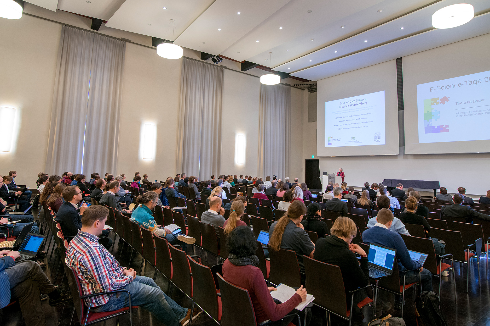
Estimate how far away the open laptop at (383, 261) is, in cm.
280.3
